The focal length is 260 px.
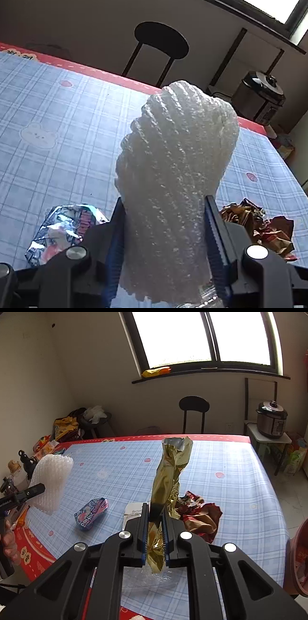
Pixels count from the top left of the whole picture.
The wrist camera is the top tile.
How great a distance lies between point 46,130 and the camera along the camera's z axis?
1.339 ft

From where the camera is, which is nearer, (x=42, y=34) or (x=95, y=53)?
(x=42, y=34)

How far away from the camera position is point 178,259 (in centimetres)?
9.6

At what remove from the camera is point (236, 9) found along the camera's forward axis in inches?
48.39

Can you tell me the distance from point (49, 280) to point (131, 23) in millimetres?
1362

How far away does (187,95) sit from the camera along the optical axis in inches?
4.75

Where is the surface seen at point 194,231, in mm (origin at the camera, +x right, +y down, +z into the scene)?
(16, 31, 99)

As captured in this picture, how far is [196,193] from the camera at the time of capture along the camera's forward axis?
0.341 ft

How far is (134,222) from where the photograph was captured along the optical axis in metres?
0.100

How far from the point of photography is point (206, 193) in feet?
0.355

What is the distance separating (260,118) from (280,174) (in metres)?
0.838

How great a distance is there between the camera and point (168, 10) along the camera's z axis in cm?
119.5

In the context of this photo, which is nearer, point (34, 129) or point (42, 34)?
point (34, 129)

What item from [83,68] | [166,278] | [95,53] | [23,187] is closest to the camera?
[166,278]

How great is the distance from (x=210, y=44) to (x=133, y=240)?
148.1 cm

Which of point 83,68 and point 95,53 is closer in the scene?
point 83,68

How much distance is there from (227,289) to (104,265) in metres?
0.038

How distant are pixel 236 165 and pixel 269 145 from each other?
7.90 inches

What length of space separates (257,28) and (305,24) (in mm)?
422

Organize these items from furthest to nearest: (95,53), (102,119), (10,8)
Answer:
(95,53)
(10,8)
(102,119)

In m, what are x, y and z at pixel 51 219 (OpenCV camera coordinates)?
(-0.123, 0.080, 0.287)

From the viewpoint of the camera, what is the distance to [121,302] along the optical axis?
269 millimetres

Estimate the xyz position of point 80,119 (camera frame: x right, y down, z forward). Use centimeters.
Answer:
(-13.5, -6.4, 46.0)
